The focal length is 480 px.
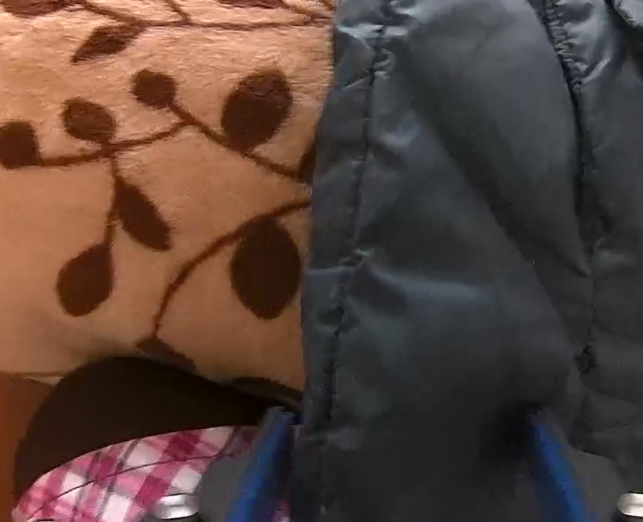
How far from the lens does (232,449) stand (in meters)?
0.14

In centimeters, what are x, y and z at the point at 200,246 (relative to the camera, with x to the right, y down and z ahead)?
(-3.3, -0.4, 12.9)

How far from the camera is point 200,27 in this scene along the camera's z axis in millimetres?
135

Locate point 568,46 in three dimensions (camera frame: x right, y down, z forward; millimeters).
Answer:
(82, -77, 138)

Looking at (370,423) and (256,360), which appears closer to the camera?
(370,423)

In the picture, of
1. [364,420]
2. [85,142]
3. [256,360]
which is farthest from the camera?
[256,360]

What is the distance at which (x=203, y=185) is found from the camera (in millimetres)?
127

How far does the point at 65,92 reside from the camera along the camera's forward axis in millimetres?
121

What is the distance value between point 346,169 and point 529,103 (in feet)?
0.17

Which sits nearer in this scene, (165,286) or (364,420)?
(364,420)

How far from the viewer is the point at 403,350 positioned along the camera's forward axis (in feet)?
0.31

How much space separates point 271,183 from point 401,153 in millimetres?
44

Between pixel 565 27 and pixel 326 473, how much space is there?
0.16 m

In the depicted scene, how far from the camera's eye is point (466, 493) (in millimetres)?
98

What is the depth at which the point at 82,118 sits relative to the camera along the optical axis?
121mm

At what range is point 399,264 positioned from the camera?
0.10m

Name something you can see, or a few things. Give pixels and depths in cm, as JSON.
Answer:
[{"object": "jacket", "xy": [572, 174], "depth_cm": 11.4}]

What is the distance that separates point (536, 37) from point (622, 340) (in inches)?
3.75
